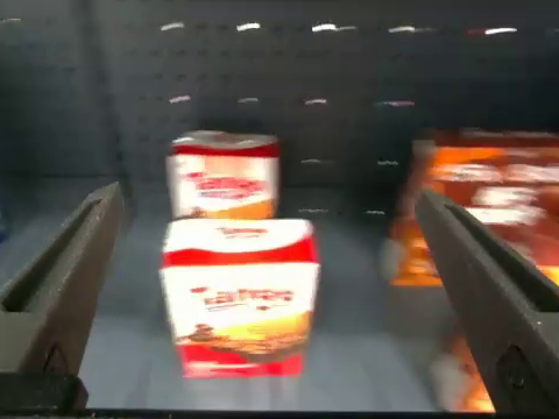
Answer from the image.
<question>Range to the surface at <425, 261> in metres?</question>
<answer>0.408 metres from the camera.</answer>
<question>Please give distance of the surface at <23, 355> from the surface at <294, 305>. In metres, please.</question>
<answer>The distance is about 0.226 metres.</answer>
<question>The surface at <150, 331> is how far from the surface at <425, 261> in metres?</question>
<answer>Straight line: 0.286 metres.</answer>
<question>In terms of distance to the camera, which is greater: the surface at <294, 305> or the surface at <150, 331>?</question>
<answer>It's the surface at <150, 331>.</answer>
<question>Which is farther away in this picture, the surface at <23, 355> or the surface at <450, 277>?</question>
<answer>That would be the surface at <450, 277>.</answer>
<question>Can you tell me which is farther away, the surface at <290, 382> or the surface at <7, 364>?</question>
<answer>The surface at <290, 382> is more distant.</answer>
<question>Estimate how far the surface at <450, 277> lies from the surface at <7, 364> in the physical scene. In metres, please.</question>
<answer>Straight line: 0.103 metres.</answer>
